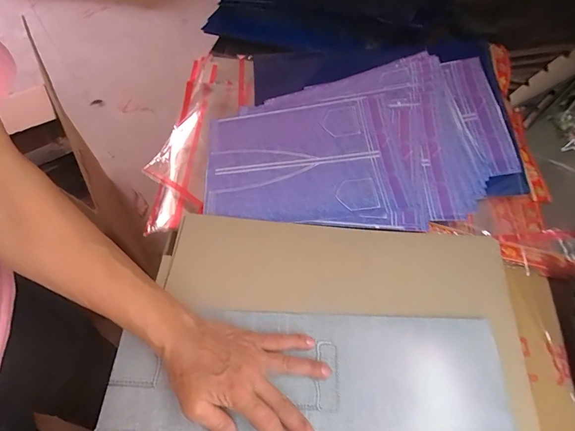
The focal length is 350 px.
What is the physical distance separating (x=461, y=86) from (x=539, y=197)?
212mm

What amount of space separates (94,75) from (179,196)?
1711 millimetres

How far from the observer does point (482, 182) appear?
473 millimetres

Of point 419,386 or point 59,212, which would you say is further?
point 419,386

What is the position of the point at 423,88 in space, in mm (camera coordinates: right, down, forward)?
(218, -203, 553)

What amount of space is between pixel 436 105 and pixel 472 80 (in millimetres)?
75

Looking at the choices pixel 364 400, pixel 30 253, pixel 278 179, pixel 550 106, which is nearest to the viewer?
pixel 30 253

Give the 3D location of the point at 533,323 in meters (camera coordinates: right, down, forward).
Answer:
(0.270, 0.118, 0.379)

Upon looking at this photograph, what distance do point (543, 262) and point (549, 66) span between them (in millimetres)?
339

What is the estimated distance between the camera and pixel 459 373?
33.6cm

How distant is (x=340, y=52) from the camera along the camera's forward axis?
0.623m

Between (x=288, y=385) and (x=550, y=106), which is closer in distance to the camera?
(x=288, y=385)

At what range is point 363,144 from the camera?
0.525m

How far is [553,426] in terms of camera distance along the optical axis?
1.087 feet

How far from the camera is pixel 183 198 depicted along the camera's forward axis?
1.624ft

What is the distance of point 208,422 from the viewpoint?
304 millimetres

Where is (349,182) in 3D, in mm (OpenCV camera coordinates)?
(88, -47, 492)

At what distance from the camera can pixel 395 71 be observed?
0.574m

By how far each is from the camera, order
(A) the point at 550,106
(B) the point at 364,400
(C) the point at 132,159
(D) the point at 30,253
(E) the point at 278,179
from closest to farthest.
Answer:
(D) the point at 30,253 < (B) the point at 364,400 < (E) the point at 278,179 < (A) the point at 550,106 < (C) the point at 132,159

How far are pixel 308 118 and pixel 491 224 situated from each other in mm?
303

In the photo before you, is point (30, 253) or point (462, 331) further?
point (462, 331)

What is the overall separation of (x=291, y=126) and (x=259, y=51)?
19.4cm

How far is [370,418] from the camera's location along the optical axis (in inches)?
12.79
